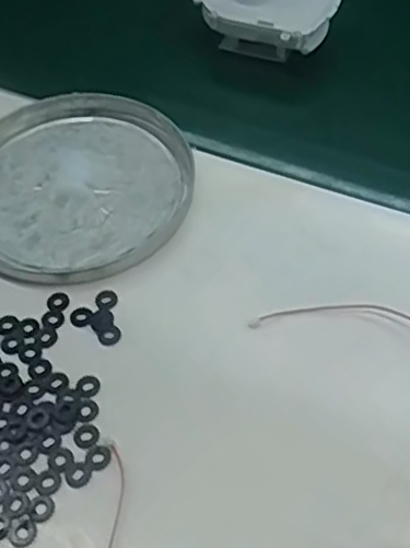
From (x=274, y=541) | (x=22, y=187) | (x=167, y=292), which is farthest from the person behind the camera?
(x=22, y=187)

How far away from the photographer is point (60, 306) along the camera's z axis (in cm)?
33.1

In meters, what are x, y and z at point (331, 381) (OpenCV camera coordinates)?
(0.057, 0.048, 0.304)

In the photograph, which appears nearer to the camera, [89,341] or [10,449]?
[10,449]

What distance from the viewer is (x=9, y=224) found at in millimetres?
365

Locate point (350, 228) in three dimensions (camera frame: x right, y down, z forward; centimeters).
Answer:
(7.5, -2.4, 35.0)

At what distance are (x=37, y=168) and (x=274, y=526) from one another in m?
0.234

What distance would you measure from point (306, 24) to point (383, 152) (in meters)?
0.371

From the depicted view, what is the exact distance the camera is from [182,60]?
2.370 ft

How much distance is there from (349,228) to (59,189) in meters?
0.159

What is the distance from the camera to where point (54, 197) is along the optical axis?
0.376 metres

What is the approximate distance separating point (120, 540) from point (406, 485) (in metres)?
0.115

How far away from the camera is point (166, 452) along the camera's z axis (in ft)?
0.932

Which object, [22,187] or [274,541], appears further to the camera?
[22,187]

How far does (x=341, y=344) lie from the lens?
31.4 centimetres

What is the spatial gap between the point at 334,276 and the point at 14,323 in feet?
0.510

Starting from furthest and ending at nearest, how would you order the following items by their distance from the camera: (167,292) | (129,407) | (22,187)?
1. (22,187)
2. (167,292)
3. (129,407)

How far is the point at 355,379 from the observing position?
30.4 centimetres

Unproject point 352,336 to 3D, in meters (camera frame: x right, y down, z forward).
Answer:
(0.069, 0.029, 0.317)

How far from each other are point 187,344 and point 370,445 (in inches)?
3.65

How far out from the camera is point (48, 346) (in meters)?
0.318

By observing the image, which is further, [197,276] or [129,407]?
[197,276]

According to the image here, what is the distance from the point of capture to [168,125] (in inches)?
15.59
